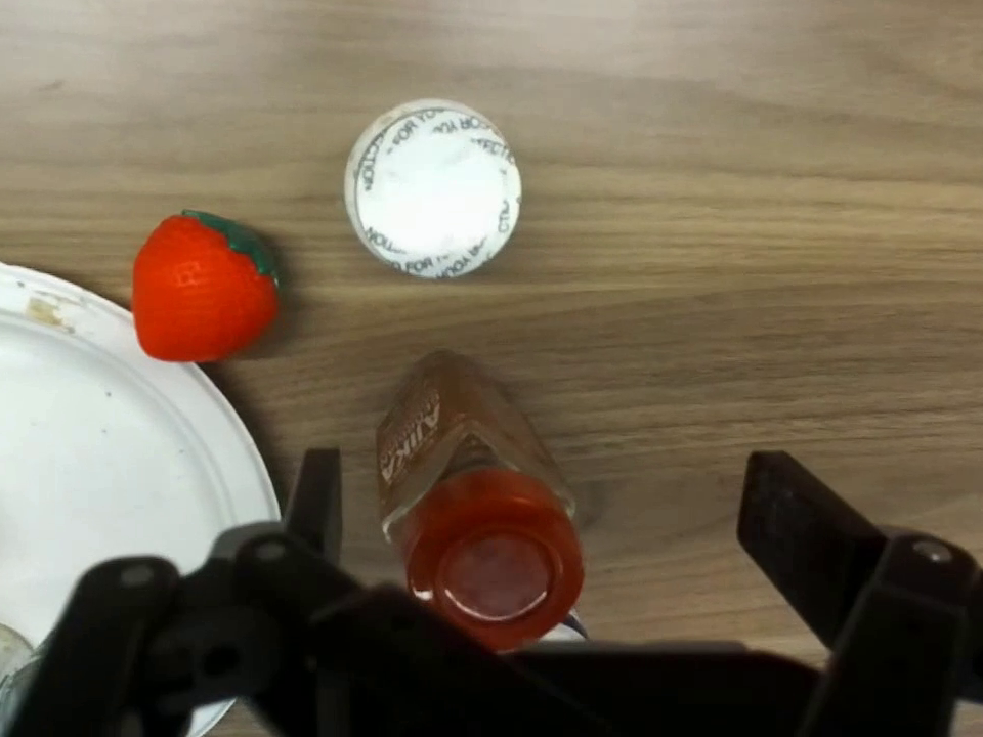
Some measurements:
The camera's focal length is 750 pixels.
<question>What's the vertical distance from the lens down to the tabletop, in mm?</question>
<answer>265 millimeters</answer>
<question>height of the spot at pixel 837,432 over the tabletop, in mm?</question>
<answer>0 millimeters</answer>
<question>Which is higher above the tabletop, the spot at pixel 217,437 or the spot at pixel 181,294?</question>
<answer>the spot at pixel 181,294</answer>
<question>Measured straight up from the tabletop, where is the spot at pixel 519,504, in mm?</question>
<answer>107 millimeters</answer>
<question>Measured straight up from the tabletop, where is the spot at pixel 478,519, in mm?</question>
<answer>109 millimeters</answer>
